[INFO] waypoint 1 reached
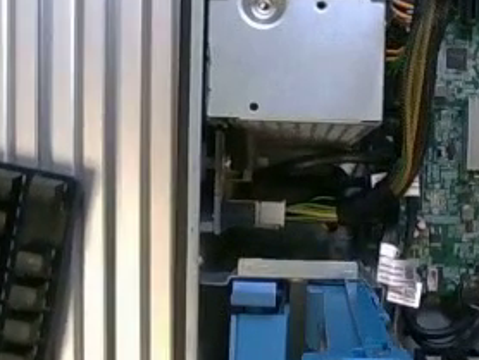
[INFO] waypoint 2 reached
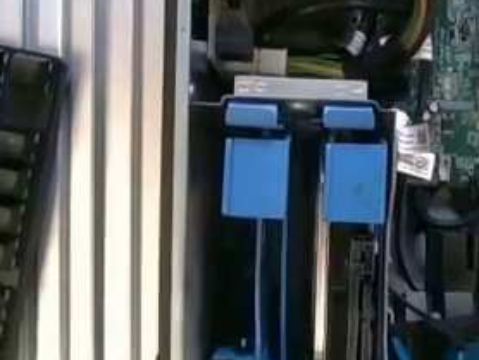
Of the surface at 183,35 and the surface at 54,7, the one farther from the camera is the surface at 54,7.
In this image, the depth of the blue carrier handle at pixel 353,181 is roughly 22.5 cm.
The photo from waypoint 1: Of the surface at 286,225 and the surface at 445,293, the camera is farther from the surface at 445,293.
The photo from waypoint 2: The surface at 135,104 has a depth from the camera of 39.7 cm.
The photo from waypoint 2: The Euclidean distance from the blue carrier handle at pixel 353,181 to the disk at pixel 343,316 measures 4.7 cm.
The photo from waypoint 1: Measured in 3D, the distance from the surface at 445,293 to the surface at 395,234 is 7.3 cm.
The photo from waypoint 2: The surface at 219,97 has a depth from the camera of 27.1 cm.
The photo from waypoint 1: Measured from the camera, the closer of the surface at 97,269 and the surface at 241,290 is the surface at 241,290.
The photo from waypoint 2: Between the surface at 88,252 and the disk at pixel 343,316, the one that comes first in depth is the disk at pixel 343,316.
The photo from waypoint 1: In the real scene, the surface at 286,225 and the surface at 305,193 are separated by 2.8 cm, point to point.
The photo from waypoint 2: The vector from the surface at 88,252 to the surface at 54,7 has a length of 14.0 cm.
